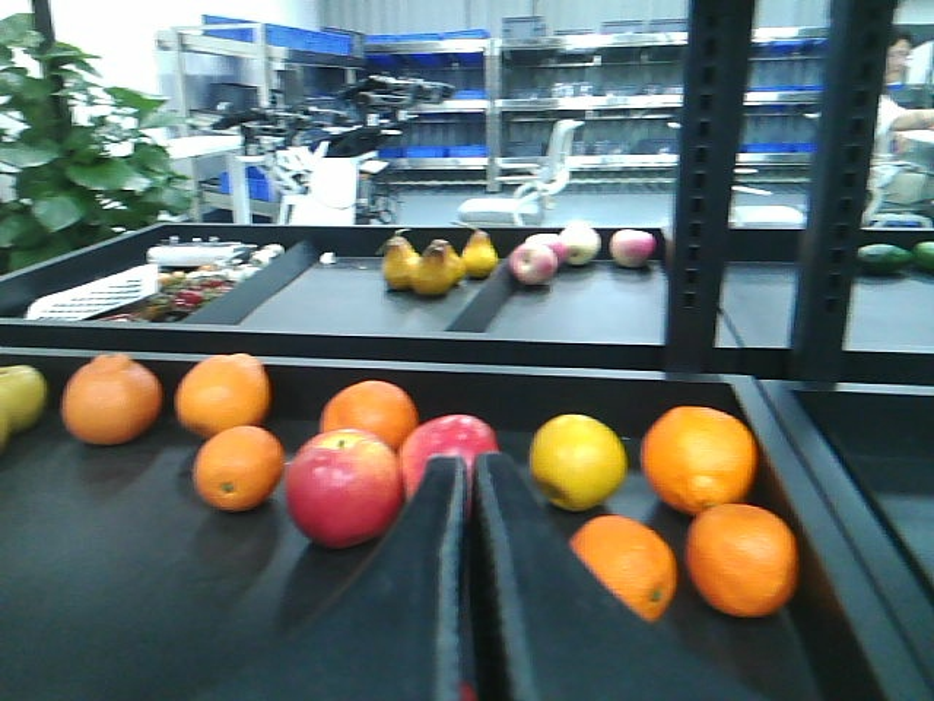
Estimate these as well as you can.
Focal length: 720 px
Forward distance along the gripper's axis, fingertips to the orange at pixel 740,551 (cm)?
30.0
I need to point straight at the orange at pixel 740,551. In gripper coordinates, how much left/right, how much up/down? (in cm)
right by 18.3, down by 24.5
